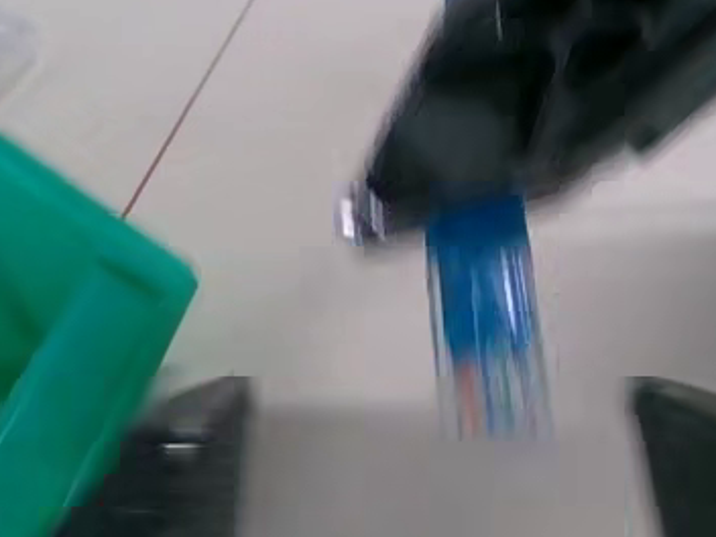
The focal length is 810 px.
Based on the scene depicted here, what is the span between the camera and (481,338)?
0.113m

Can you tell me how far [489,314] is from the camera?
0.111 m

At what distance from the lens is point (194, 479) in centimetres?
7.3

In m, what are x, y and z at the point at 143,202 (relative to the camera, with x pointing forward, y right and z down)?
(0.315, -0.083, -0.025)

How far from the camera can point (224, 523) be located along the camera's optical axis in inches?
3.30

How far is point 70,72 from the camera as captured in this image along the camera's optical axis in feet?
1.407

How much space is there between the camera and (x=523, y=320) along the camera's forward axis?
0.110m

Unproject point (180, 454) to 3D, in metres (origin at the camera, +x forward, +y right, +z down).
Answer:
(0.074, -0.017, 0.018)

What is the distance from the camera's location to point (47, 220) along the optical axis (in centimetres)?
20.6

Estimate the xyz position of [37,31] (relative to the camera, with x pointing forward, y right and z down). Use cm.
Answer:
(47.9, -18.5, -13.7)

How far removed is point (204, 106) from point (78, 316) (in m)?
0.193

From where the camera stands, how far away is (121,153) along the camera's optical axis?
351 millimetres

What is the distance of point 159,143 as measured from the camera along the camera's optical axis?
0.350 meters
